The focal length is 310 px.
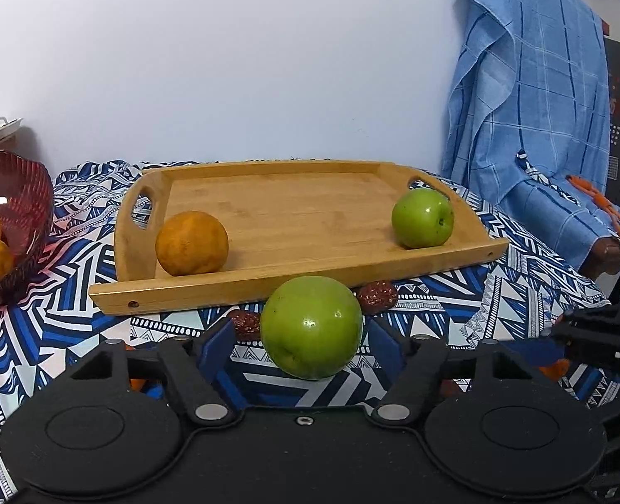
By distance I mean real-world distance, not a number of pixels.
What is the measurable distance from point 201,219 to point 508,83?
0.652 metres

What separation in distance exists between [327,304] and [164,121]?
51.3cm

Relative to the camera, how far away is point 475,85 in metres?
0.548

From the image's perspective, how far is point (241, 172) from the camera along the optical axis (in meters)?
0.401

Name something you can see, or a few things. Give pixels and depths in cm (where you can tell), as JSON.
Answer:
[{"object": "green apple", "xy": [422, 217], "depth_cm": 24.8}, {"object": "orange", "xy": [192, 243], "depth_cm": 18.3}, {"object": "red glass bowl", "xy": [18, 192]}, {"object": "blue checked cloth", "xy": [534, 108], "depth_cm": 54.3}, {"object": "wooden tray", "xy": [306, 271]}]

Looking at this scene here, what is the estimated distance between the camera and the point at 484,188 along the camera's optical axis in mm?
596

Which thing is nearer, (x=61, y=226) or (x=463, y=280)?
(x=463, y=280)

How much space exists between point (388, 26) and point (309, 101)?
24.0 centimetres

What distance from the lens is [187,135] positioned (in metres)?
0.520

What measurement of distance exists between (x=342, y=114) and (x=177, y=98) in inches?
12.84

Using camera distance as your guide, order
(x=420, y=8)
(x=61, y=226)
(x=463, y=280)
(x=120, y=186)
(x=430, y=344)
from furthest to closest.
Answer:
(x=420, y=8) > (x=120, y=186) > (x=61, y=226) > (x=463, y=280) > (x=430, y=344)

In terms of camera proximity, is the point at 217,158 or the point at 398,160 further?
the point at 398,160

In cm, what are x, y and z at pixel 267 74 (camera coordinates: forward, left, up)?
(50.1, 7.7, 32.5)

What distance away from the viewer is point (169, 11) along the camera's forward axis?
37.7 cm

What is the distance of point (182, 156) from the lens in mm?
538

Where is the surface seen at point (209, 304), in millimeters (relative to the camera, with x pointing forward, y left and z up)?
(201, 68, -36)

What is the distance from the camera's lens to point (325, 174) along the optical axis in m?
0.434

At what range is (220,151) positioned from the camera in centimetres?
55.8
